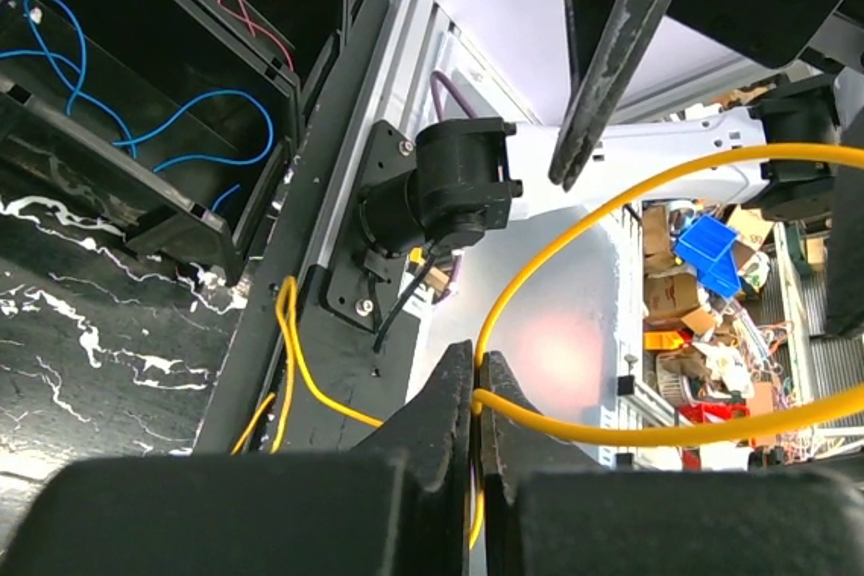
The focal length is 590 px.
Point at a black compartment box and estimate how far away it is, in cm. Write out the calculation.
Position in the image: (160, 52)
Endpoints: (74, 204), (199, 8)
Size in the image = √((199 - 74)² + (204 - 8)²) = 232 px
Real size ≈ 13.4 cm
Distance = focal length · real size / size in the image = 590 · 13.4 / 232 = 34.1 cm
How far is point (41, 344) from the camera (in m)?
0.313
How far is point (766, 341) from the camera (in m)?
3.481
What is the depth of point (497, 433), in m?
0.088
